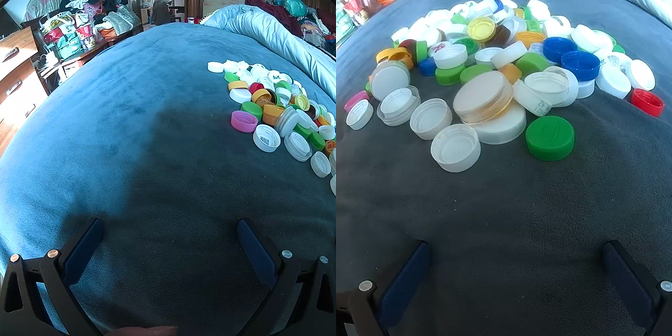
Input: I want to know how far the white cap at column 456, row 148 is from the spot at pixel column 360, row 105.
Output: About 132 mm
Input: Is the blue blanket at column 519, row 205 nearer to the camera than the spot at pixel column 455, row 86, or the other way round?
Output: The blue blanket at column 519, row 205
Input: Would you say the green cap at column 549, row 138 sits under 160 mm away from the camera?
Output: Yes
Input: depth from camera for the white cap at column 456, row 148
Output: About 119 mm
Input: the depth at the spot at pixel column 360, row 105?
Output: About 160 mm
